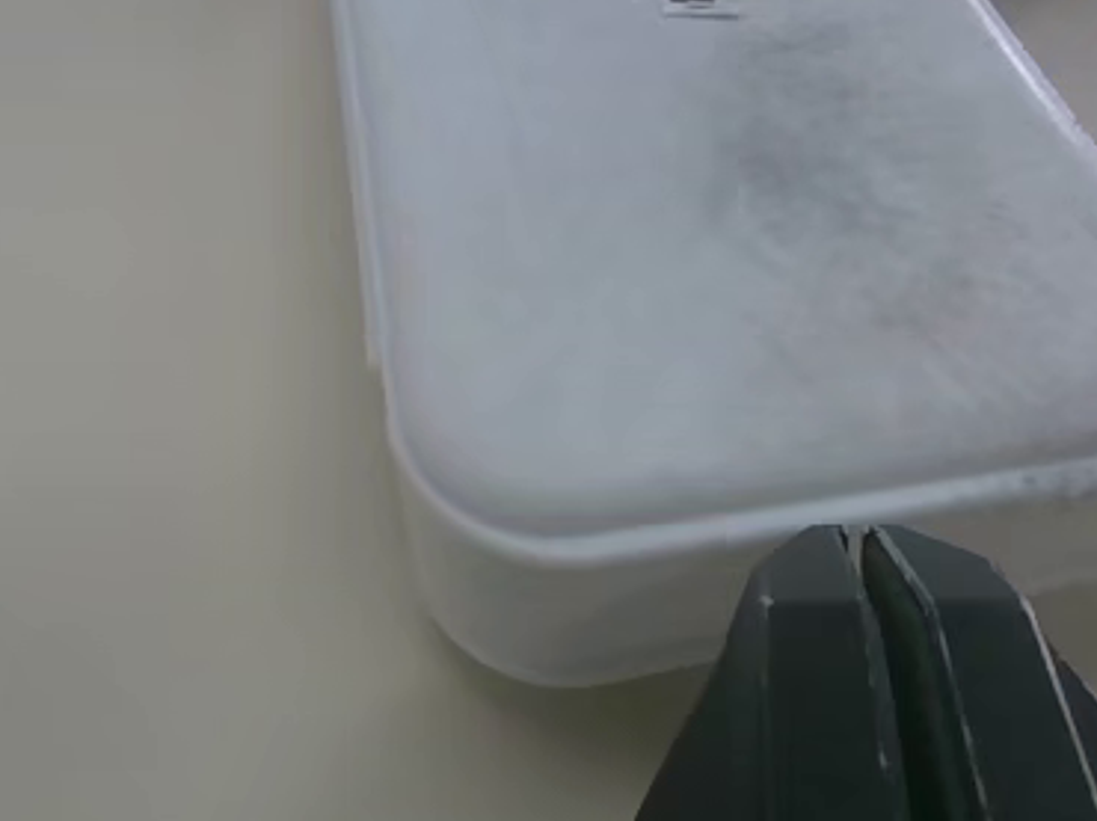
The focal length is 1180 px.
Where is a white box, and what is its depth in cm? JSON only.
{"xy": [748, 253], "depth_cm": 12.0}
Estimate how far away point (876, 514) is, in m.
0.104
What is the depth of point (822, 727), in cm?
6.5
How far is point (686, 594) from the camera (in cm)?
10.6
